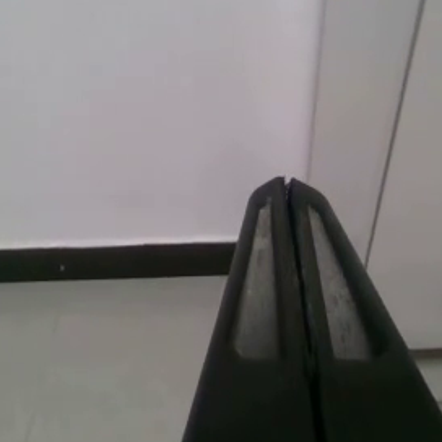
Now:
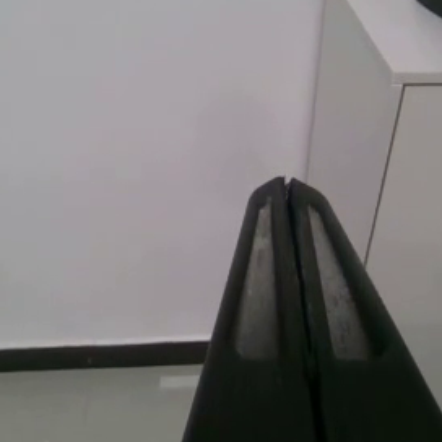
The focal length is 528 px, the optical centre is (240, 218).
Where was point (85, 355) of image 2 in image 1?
[56, 260]
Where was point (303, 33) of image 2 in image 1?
out of view
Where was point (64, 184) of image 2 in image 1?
[20, 2]
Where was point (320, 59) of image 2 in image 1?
out of view
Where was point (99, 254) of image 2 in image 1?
[69, 112]
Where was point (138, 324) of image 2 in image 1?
[120, 219]
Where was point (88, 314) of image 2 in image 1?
[58, 203]
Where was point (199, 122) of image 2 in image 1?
out of view
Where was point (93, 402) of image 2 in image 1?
[66, 316]
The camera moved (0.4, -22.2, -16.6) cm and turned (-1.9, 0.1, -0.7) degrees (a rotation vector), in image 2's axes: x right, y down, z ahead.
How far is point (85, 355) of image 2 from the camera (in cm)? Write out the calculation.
Same point in image 1: (56, 260)
Lens distortion: small
Without the rotation = (56, 260) rotated by (1.9, -0.1, 0.7) degrees = (55, 240)
Shift in y = 240 − 355 = -115 px
Pixels from centre = 240 − 218 = 22 px
Depth = (focal length × move down − pixels from centre × move ahead) ÷ shift = (528 × (-22.2) − 22 × (-16.6)) ÷ (-115) = (-11721.6 − (-365.2)) ÷ (-115) = -11356.4 ÷ (-115) = 98.8 cm
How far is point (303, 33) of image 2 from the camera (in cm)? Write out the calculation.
Same point in image 1: out of view, so can't triangulate
Estimated depth ≈ 65.1 cm
